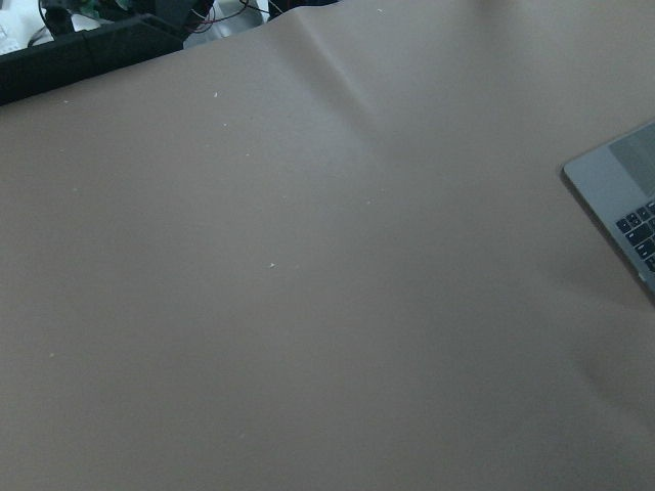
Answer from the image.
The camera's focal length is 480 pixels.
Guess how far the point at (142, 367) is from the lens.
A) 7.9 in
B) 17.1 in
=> B) 17.1 in
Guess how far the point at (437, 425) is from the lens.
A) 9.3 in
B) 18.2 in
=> B) 18.2 in
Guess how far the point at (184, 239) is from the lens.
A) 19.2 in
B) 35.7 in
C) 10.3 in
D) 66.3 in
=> A) 19.2 in
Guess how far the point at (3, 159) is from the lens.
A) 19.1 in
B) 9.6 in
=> A) 19.1 in
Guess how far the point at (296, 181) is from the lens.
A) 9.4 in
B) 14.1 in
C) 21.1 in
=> C) 21.1 in
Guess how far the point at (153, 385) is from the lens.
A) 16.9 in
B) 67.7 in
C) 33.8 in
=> A) 16.9 in
